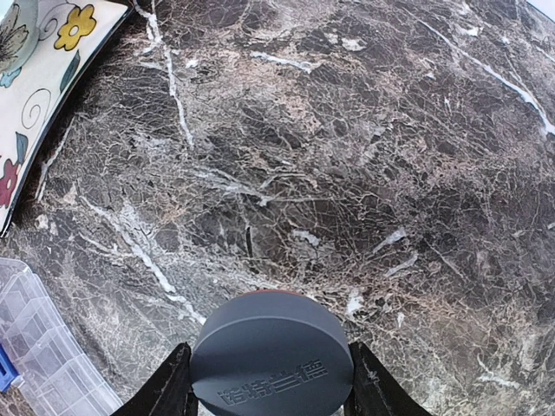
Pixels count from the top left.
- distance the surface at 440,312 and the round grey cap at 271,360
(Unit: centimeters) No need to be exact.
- 13 cm
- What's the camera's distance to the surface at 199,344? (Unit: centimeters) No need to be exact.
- 8 cm
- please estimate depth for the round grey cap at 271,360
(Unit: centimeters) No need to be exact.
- 8 cm
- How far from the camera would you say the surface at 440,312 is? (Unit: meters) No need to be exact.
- 0.15 m
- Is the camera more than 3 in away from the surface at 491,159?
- Yes
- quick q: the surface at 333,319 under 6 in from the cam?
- Yes
